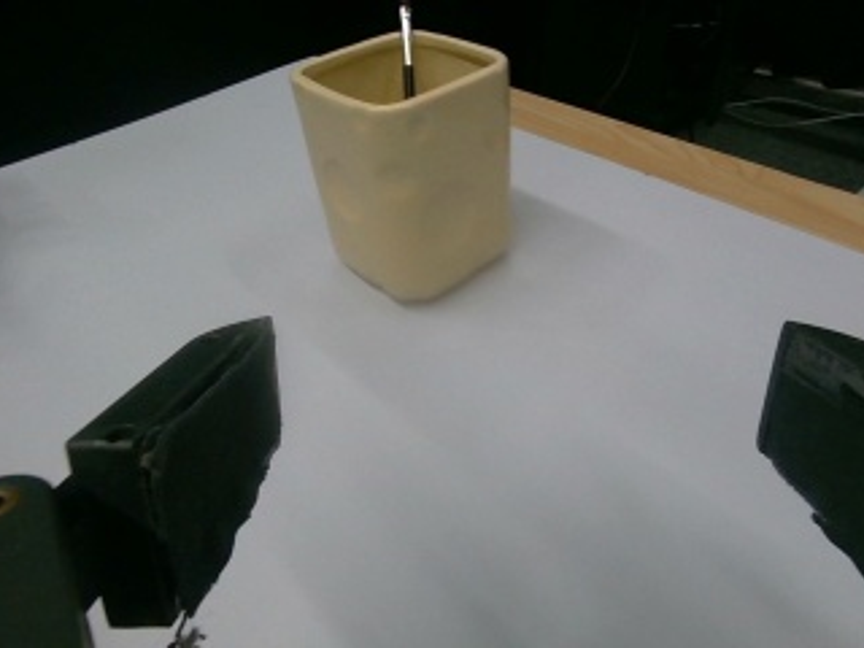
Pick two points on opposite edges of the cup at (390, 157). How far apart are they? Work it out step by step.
True size ~ 10.0 cm
Opposite edges: (313, 177), (507, 128)
Size in the image = sqrt((507 - 313)**2 + (177 - 128)**2) = 200 px
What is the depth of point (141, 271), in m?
0.355
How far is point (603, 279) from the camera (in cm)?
32.2
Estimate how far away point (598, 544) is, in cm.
21.3
